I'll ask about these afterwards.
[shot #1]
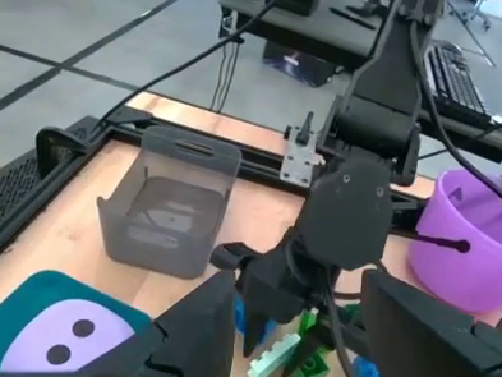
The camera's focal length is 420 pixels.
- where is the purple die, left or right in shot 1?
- left
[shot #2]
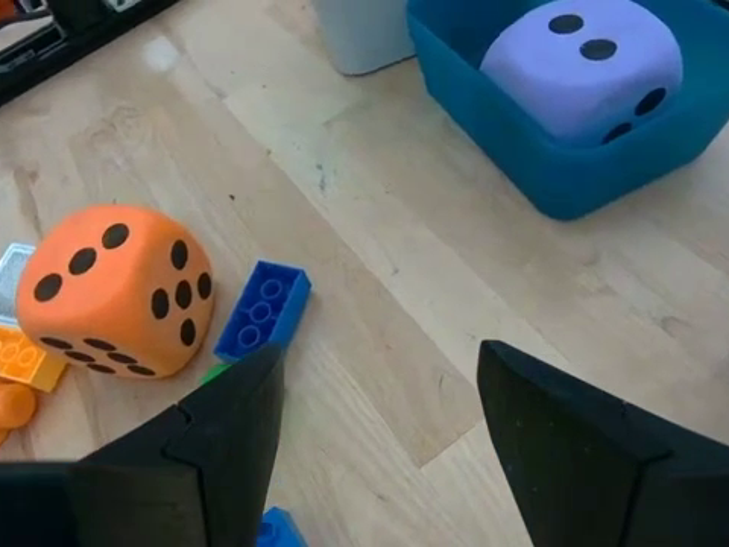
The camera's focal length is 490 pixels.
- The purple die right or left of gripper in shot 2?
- right
